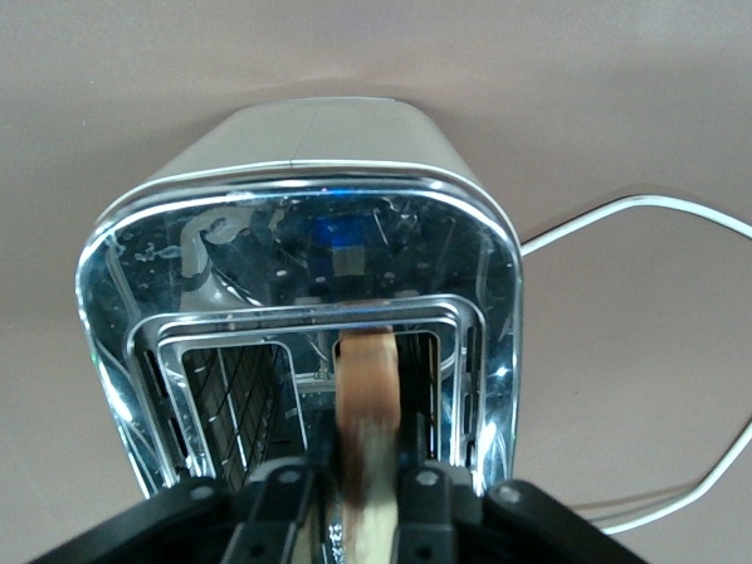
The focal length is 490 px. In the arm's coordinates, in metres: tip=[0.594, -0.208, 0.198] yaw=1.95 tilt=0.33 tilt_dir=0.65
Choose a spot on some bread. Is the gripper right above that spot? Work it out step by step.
Bread: at (367, 389)
Going straight down, the gripper lands at: (373, 441)
Gap right in the image ≈ -0.001 m
Gap up in the image ≈ 0.028 m
Image right, in the arm's axes = (cos(yaw), sin(yaw)) = (cos(1.95), sin(1.95)) = (-0.370, 0.929)
Image up, in the arm's axes = (-sin(yaw), cos(yaw)) = (-0.929, -0.370)
Move = gap right · image right + gap up · image up = -0.001 · (-0.370, 0.929) + 0.028 · (-0.929, -0.370) = (-0.026, -0.011) m
New position = tip + move = (0.594, -0.208) + (-0.026, -0.011) = (0.568, -0.219) m
Length of the move = √((-0.026)² + (-0.011)²) = 0.028 m
Lined up (within 0.02 m)? 0.028 ≥ 0.02, so no
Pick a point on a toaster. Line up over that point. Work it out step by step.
Toaster: at (303, 163)
Going straight down, the gripper lands at: (373, 441)
Gap right in the image ≈ -0.017 m
Gap up in the image ≈ 0.089 m
Image right, in the arm's axes = (cos(yaw), sin(yaw)) = (cos(1.95), sin(1.95)) = (-0.370, 0.929)
Image up, in the arm's axes = (-sin(yaw), cos(yaw)) = (-0.929, -0.370)
Move = gap right · image right + gap up · image up = -0.017 · (-0.370, 0.929) + 0.089 · (-0.929, -0.370) = (-0.076, -0.049) m
New position = tip + move = (0.594, -0.208) + (-0.076, -0.049) = (0.518, -0.257) m
Length of the move = √((-0.076)² + (-0.049)²) = 0.090 m
Lined up before moving (within 0.02 m)? 0.090 ≥ 0.02, so no
